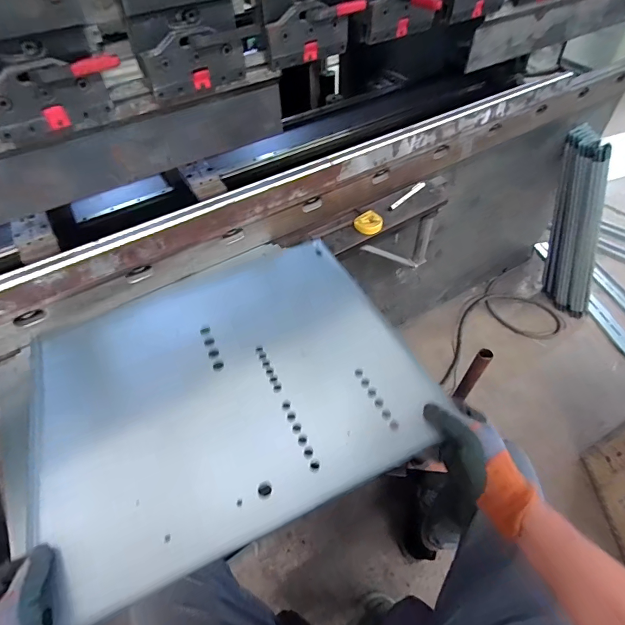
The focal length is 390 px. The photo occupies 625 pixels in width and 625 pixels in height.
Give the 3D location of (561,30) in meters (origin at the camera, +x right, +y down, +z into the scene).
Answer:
(0.674, -0.764, 1.064)

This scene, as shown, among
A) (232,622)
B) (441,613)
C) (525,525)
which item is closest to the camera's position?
(525,525)

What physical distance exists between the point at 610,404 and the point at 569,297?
0.491m

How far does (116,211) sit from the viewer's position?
0.903 meters

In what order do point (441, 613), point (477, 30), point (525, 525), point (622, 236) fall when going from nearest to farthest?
point (525, 525) → point (441, 613) → point (477, 30) → point (622, 236)

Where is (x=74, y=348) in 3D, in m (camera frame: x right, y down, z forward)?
(-0.408, 0.061, 0.673)

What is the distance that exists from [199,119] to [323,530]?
1.113m

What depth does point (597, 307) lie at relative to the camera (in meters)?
1.748

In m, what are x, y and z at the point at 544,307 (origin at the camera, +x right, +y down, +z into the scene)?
(1.059, -0.021, 1.789)

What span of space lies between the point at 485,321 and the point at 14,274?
5.395 ft

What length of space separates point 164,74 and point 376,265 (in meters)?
0.823

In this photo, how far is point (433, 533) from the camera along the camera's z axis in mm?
926

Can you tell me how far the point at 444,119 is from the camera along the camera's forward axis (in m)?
1.004

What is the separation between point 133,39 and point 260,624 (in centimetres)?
84.1

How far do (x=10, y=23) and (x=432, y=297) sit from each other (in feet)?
4.773

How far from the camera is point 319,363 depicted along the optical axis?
0.667 m

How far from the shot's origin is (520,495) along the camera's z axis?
426 millimetres

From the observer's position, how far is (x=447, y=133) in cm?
102.5

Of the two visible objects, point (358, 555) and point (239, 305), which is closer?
point (239, 305)

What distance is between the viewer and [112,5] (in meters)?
0.515

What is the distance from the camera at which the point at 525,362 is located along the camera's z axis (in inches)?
60.46

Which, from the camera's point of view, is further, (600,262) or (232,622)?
(600,262)

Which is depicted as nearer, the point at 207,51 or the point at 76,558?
the point at 76,558
